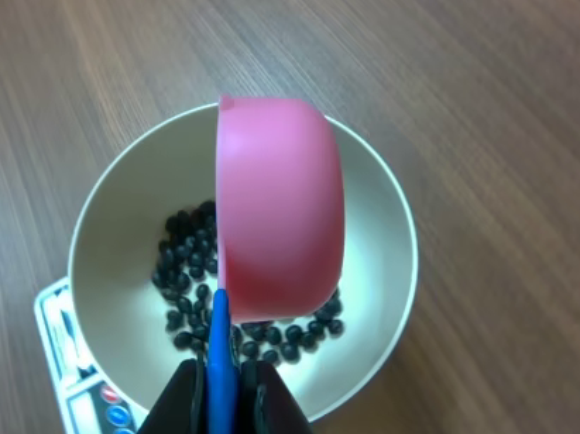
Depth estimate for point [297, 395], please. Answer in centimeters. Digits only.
24.1
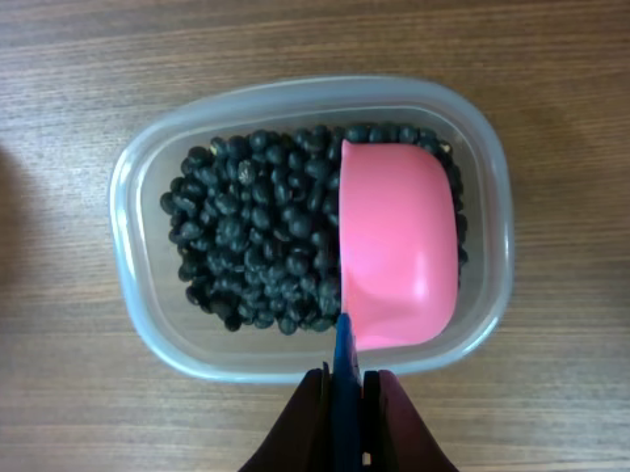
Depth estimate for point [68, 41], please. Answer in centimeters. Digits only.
25.2
